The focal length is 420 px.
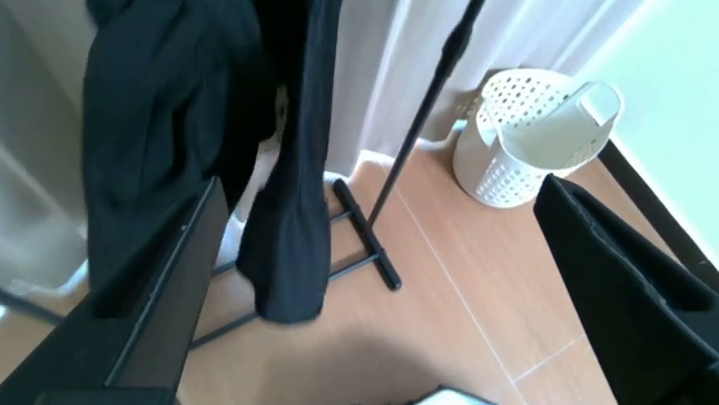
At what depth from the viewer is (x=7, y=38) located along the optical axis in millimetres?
500

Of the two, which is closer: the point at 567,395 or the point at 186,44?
the point at 186,44

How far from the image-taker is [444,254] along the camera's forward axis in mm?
1360

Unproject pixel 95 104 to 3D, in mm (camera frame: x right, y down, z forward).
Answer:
(-152, -56, 239)

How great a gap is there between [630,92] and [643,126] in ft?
0.397

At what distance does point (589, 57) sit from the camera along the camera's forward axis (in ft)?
4.818

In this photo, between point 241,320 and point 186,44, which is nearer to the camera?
point 186,44

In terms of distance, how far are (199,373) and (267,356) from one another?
0.179 meters

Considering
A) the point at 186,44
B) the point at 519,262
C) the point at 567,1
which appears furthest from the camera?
the point at 519,262

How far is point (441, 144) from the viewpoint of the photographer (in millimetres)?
1525

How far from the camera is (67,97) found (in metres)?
0.642

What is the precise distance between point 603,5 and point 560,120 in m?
0.348

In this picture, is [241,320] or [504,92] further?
[504,92]

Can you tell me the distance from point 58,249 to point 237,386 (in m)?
0.558

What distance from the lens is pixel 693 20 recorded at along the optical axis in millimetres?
1188

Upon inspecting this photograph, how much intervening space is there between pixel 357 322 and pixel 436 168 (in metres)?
0.610

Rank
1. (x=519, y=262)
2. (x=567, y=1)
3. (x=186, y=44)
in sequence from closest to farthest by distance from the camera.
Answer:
(x=186, y=44) → (x=567, y=1) → (x=519, y=262)

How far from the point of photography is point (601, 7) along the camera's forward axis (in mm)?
1219

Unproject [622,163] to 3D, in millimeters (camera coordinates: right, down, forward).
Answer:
(950, -140, 1529)

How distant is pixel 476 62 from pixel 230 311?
38.07 inches

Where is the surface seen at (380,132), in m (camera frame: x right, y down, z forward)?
(0.065, -0.216, 1.307)

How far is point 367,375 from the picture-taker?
1167mm

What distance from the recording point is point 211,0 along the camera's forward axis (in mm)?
264
